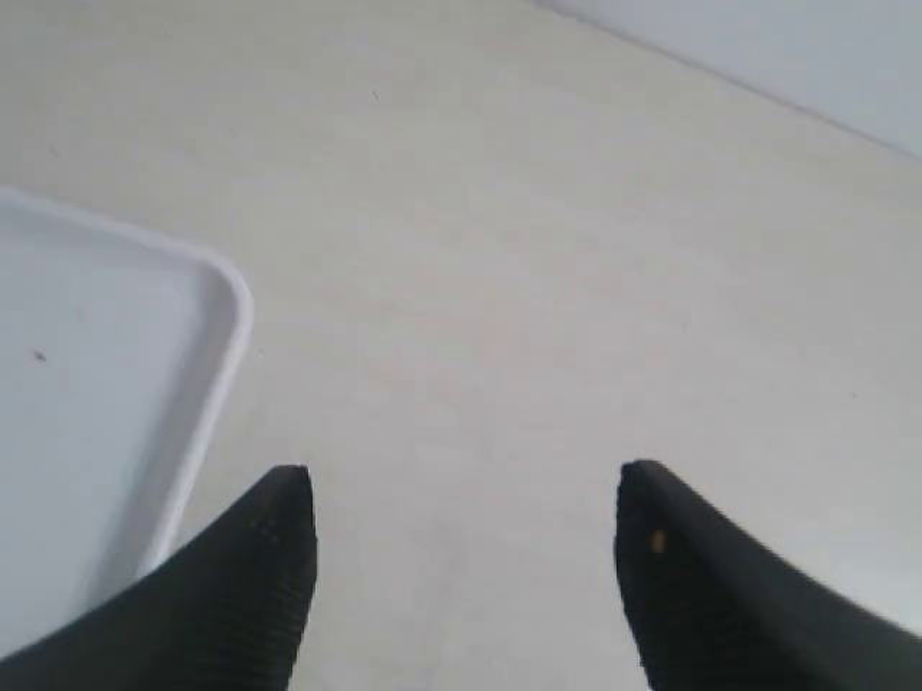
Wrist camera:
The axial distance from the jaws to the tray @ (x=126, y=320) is 17 centimeters.
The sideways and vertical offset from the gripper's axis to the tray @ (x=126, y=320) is 13 centimeters to the left and 3 centimeters down.
